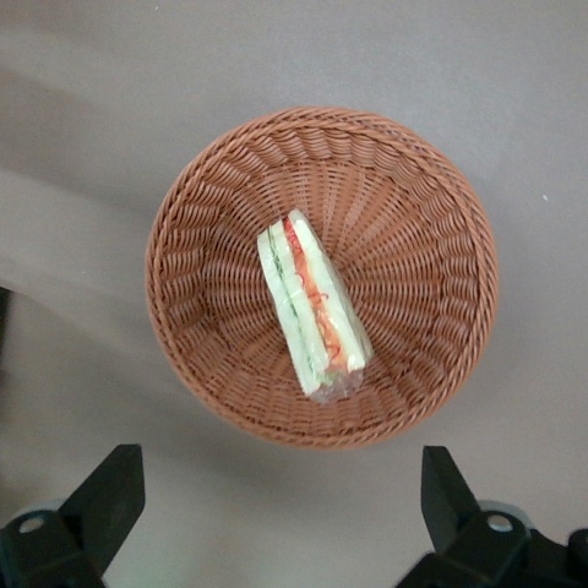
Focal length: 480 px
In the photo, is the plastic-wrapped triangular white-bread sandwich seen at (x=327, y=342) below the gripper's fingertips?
No.
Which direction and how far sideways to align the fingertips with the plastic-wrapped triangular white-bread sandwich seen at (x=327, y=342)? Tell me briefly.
17 mm to the right, approximately.
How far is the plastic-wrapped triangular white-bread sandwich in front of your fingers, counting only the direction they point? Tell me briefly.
178 mm along the approach axis.
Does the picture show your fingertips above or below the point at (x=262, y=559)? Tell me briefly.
In the picture, the fingertips are above the point at (x=262, y=559).
